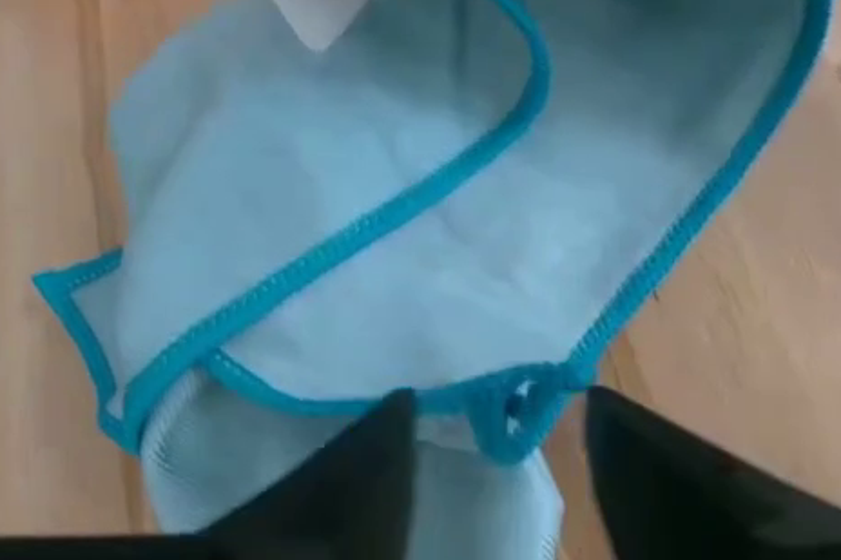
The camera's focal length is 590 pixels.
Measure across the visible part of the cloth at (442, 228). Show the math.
Physical size ≈ 16.1 cm
Edges: (132, 77), (626, 318)
Apparent size = √((626 - 132)² + (318 - 77)²) = 550 px
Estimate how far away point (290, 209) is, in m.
0.140
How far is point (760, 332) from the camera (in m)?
0.144
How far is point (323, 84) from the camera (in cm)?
15.9
